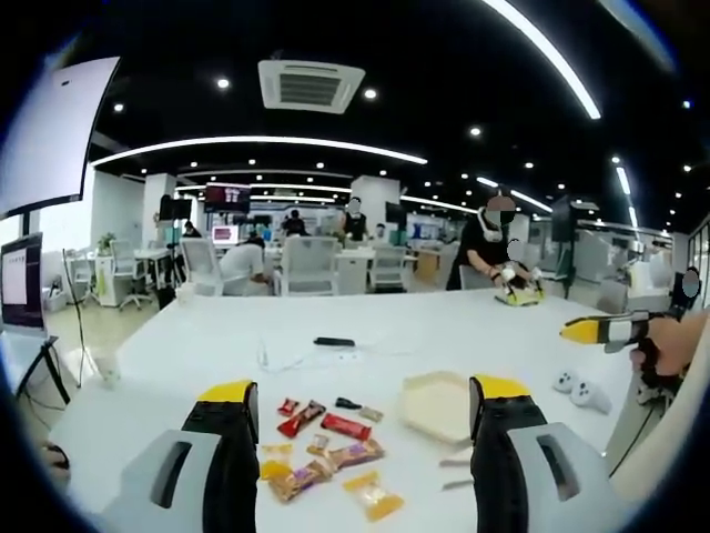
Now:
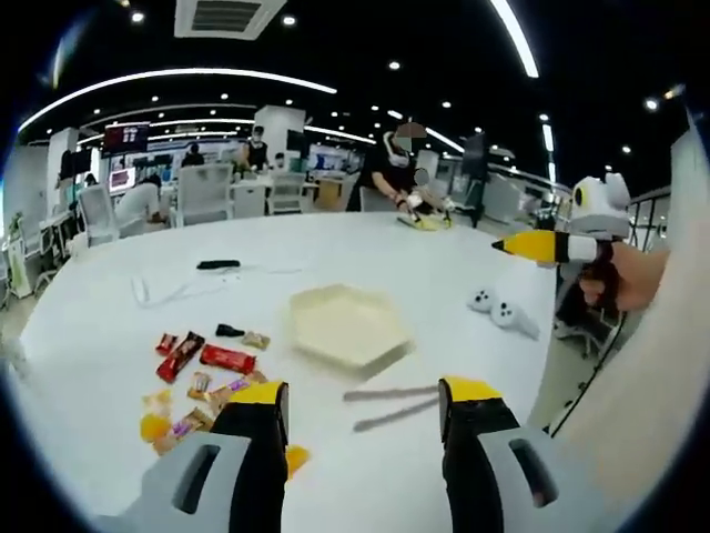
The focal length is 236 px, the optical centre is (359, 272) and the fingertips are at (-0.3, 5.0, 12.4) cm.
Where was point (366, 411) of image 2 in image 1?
[455, 475]
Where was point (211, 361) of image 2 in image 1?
[331, 427]
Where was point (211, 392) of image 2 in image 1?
[330, 451]
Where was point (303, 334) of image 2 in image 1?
[411, 411]
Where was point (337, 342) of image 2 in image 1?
[439, 420]
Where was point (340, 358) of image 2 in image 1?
[438, 432]
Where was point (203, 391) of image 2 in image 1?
[323, 449]
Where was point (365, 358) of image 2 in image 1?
[459, 434]
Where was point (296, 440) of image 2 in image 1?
[396, 492]
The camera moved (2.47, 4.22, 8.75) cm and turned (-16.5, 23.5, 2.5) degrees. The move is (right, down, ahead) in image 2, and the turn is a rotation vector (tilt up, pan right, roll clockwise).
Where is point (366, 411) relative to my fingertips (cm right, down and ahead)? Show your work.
In image 1: (455, 475)
Lens distortion: too large to triangulate
Estimated depth ≈ 25.1 cm
Right of the camera ≈ 0.8 cm
Down from the camera ≈ 16.9 cm
Offset = (right, down, depth) - fingertips = (0.8, 16.9, 25.1) - (-0.3, 5.0, 12.4) = (1.1, 11.9, 12.7) cm
If I closed now, would that point be between the fingertips? no
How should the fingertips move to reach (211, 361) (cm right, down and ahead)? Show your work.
In image 1: (331, 427)
Lens distortion: too large to triangulate
Estimated depth ≈ 26.0 cm
Right of the camera ≈ -20.3 cm
Down from the camera ≈ 12.2 cm
Offset = (right, down, depth) - fingertips = (-20.3, 12.2, 26.0) - (-0.3, 5.0, 12.4) = (-20.0, 7.2, 13.6) cm
If I closed now, would that point be between the fingertips? no
